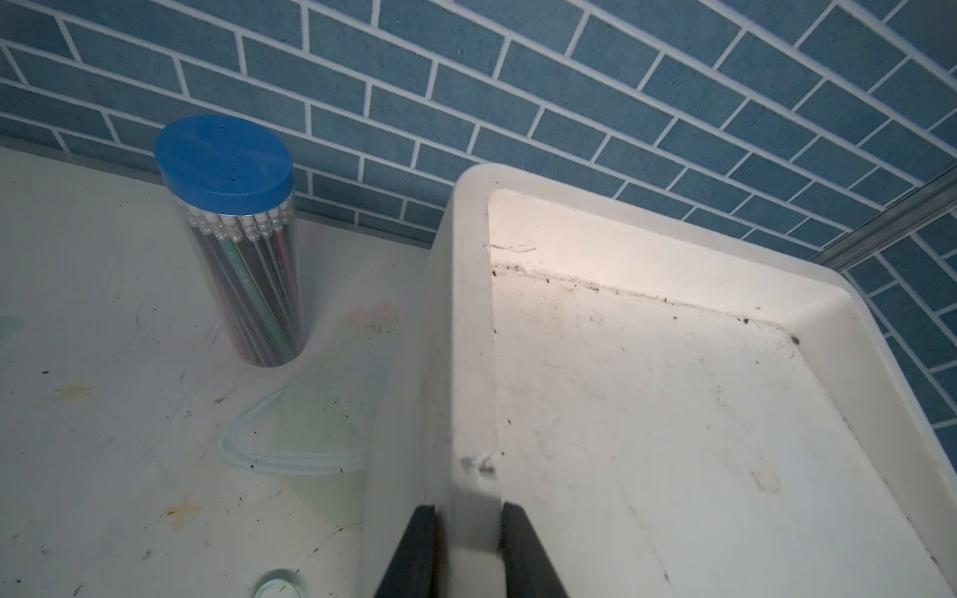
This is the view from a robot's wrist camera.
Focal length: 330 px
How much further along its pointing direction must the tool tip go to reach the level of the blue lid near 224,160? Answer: About 14.9 cm, forward only.
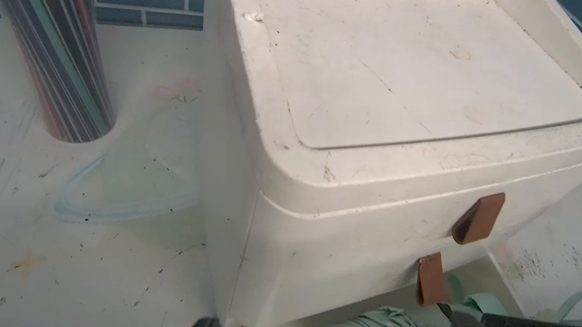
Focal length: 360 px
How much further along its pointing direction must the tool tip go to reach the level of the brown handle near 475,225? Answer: About 10.2 cm, forward only.
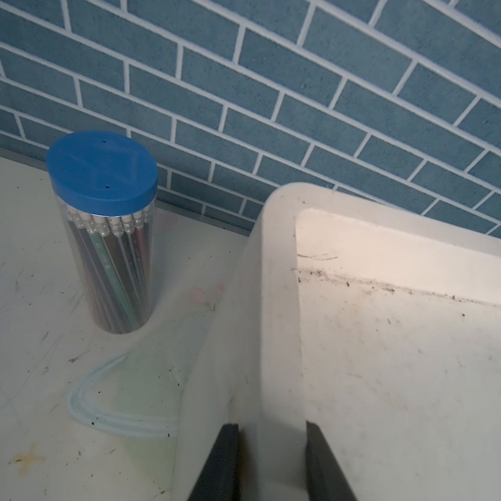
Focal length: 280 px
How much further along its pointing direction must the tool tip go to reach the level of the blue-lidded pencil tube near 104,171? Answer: About 13.5 cm, forward only.
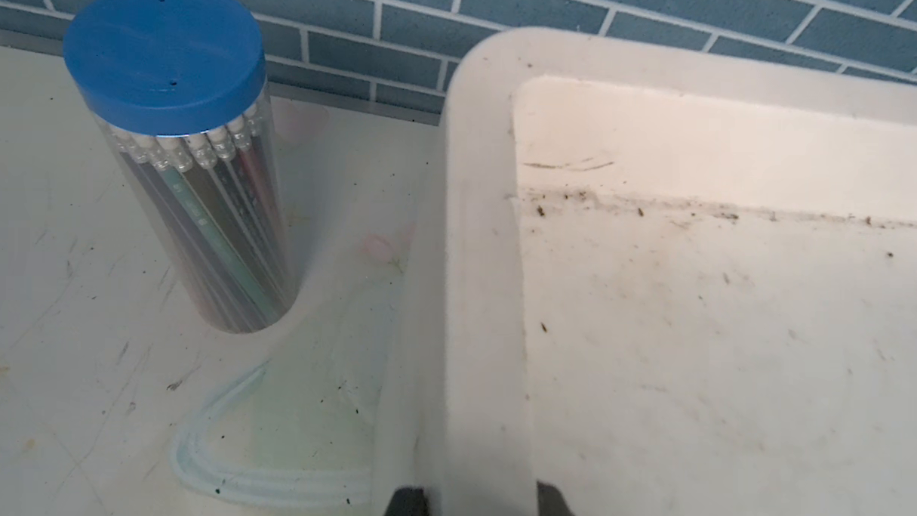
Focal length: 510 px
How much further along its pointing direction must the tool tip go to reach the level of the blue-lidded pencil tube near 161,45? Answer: About 13.6 cm, forward only.
